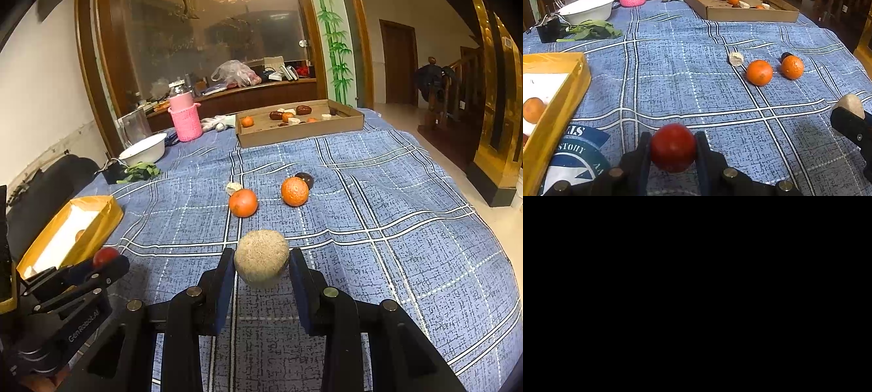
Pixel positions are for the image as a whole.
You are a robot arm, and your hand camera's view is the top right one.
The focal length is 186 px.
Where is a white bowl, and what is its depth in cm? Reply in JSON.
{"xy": [586, 10], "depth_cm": 33.6}
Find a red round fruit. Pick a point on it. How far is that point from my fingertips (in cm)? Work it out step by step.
Where the fingertips would meet: at (671, 138), depth ≈ 13.1 cm
Red round fruit: at (673, 147), depth ≈ 10.0 cm
Forward = object depth − fingertip depth = 10.0 − 13.1 = -3.1 cm
Right of the fingertips ≈ 0.1 cm
Down from the fingertips ≈ -0.3 cm
Distance = √(forward² + right² + down²) = √((-3.1)² + 0.1² + (-0.3)²) = 3.1 cm
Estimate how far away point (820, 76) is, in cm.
23.7
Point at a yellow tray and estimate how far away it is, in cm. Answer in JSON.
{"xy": [553, 117], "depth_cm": 15.4}
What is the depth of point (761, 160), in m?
0.149
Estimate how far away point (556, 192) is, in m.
0.058
